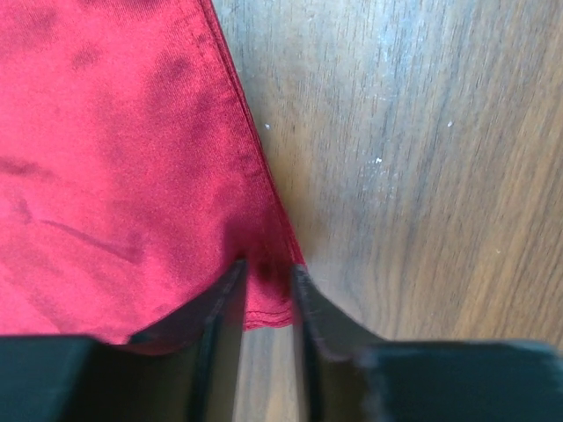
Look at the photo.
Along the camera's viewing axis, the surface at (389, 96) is 0.132 metres out.
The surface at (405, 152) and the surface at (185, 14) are 0.097 metres apart.
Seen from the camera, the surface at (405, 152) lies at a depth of 0.140 metres.
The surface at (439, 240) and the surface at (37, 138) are 0.176 metres apart.
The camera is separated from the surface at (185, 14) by 0.118 metres.
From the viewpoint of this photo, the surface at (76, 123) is 0.134 metres away.
